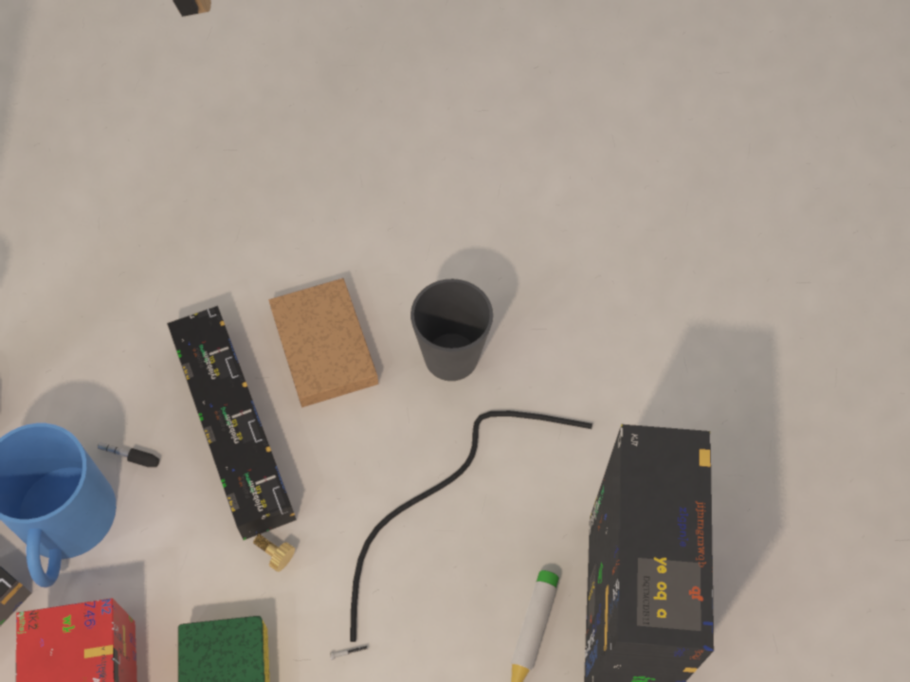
Q1. How far into the scene is the plug @ [132, 455], counting from the camera? [mm] Leave out the unit.
A1. 1014

Q2. How far is the plug @ [132, 455] located from pixel [753, 561]? [mm] Leave out the unit.
A2. 533

Q3. I'm wondering how far pixel [101, 628] is from pixel [598, 451]. [mm] Leave out the unit.
A3. 432

Q4. Please determine how far apart pixel [220, 354] and the box @ [323, 342] are. [mm] Leave out the unit.
A4. 91

Q5. How far does the camera sit from the mug @ [44, 488]? [mm] Leave out the unit.
A5. 1008

Q6. Report the point-to-point distance between the mug @ [44, 488] and pixel [264, 474]. [mm] Leave out the unit.
A6. 195

Q7. what is distance of pixel [259, 220] to the camera
[mm] Leave out the unit.
A7. 1138

